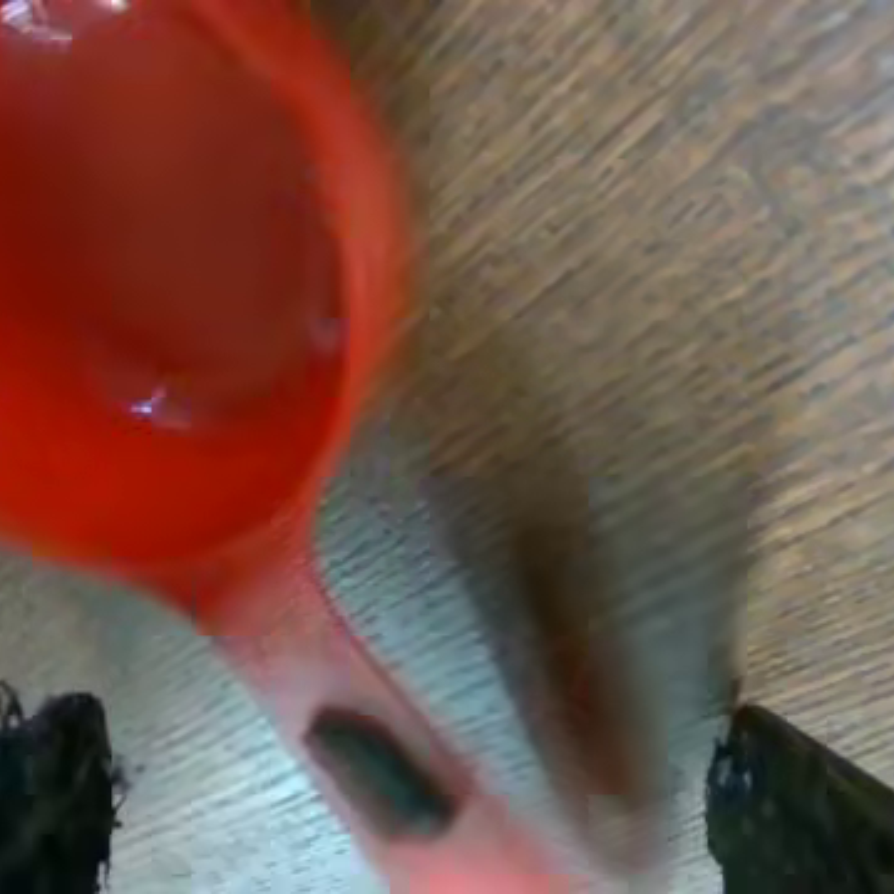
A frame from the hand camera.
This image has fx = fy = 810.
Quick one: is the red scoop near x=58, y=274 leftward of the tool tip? Yep.
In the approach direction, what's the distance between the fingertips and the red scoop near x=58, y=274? That'd be 2.5 centimeters.
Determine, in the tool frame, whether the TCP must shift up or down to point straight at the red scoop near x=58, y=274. You'd move up.
